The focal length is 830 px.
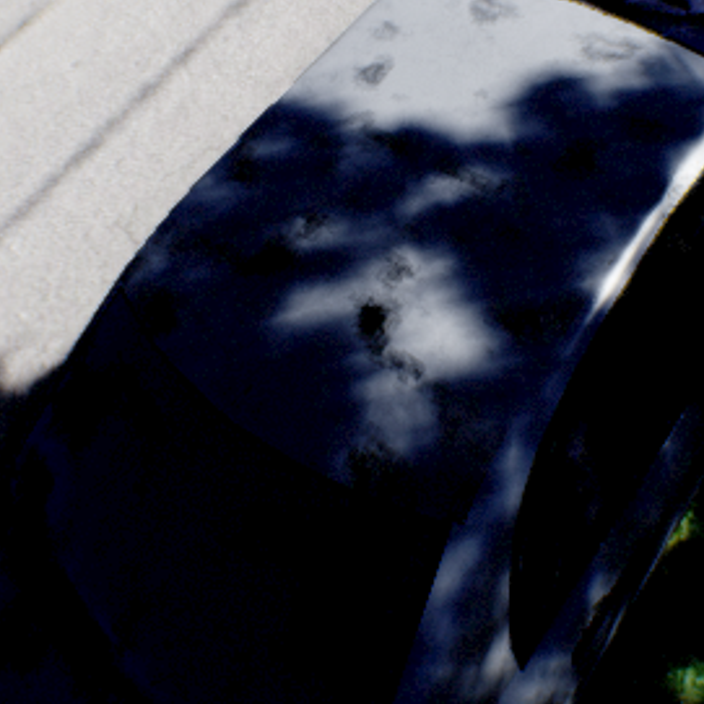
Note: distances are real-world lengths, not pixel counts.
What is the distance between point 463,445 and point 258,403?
0.55 m

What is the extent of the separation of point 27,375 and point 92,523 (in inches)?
83.8

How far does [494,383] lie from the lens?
2.06 m

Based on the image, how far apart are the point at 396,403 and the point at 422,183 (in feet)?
2.13

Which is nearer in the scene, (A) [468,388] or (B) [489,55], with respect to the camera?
(A) [468,388]

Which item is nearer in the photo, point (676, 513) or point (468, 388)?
point (468, 388)

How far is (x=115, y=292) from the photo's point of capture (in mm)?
2617

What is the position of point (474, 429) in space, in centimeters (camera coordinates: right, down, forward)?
(30, 17, 204)

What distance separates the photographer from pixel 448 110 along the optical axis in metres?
2.43

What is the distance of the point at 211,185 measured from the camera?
2.60 metres

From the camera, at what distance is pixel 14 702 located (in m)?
2.53

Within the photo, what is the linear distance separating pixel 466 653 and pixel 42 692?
119cm

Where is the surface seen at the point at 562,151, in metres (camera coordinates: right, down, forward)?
(0.60, -0.58, 2.27)

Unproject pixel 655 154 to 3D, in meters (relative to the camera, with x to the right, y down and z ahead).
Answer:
(0.85, -0.56, 2.21)

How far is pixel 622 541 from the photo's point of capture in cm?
235

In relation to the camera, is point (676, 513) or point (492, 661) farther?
point (676, 513)

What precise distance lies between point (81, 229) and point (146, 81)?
108 centimetres

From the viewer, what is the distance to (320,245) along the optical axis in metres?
2.34

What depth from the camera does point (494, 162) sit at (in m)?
2.30

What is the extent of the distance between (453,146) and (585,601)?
4.22ft

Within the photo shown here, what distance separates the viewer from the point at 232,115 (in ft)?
15.8
